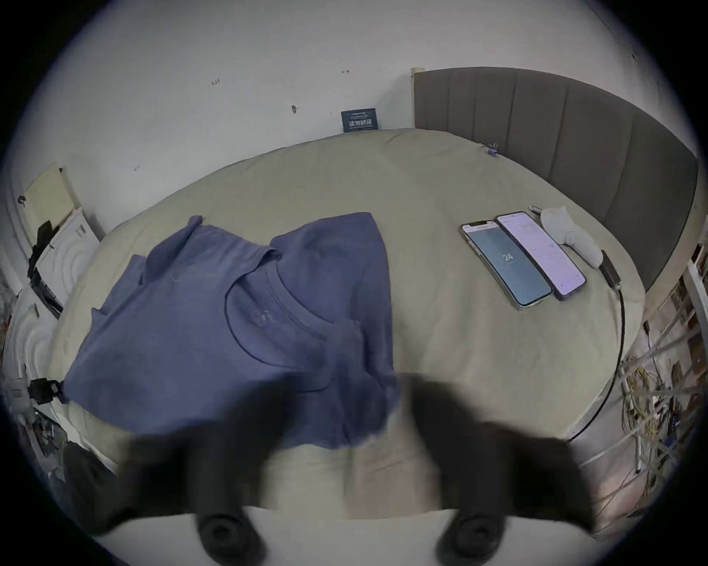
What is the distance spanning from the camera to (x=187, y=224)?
381 millimetres

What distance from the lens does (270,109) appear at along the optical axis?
71.5 centimetres

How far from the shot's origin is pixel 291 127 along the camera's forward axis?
807mm

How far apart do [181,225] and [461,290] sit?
0.60 metres

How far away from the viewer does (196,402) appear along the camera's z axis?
0.539ft

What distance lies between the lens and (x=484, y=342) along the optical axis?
16.3 cm

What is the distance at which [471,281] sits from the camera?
0.679 feet

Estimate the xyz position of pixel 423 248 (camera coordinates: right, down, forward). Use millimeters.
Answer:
(84, -43, 245)

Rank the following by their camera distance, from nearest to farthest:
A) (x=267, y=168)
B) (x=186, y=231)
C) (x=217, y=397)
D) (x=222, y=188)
(x=217, y=397), (x=186, y=231), (x=222, y=188), (x=267, y=168)

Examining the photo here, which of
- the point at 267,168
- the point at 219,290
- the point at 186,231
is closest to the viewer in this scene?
the point at 219,290

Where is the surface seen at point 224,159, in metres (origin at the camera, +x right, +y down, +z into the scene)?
(-0.659, -0.629, 0.811)

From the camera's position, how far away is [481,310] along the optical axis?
0.604 ft

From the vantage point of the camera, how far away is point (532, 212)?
10.24 inches

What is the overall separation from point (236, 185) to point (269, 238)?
37.6 cm

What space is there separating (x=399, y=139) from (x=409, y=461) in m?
0.80

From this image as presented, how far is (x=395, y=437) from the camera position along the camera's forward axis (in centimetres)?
12.7

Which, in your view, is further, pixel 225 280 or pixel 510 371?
pixel 225 280

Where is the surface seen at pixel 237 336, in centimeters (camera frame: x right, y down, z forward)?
(-13.2, 6.0, 21.0)

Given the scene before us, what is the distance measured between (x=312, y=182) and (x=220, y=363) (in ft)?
1.25

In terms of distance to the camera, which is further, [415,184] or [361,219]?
[415,184]

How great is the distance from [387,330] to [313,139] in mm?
1053

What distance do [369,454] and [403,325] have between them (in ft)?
0.37

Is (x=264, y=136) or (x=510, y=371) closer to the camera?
(x=510, y=371)
